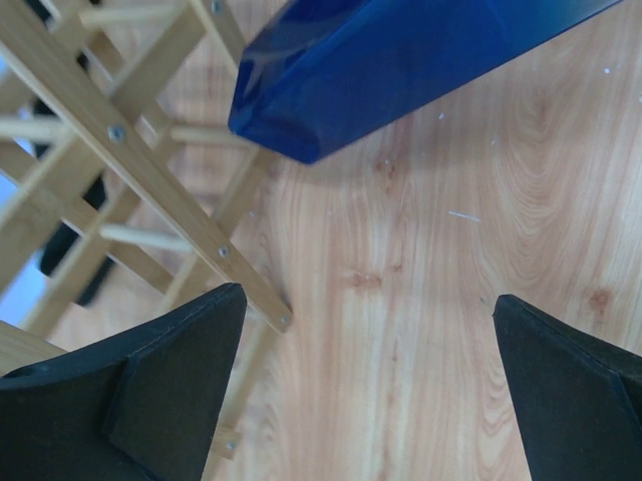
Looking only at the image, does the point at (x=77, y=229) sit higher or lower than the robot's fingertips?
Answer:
higher
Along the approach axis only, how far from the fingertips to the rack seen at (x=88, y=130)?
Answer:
8 cm
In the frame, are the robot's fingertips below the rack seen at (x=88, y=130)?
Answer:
yes
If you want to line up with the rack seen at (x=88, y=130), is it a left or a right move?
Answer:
left
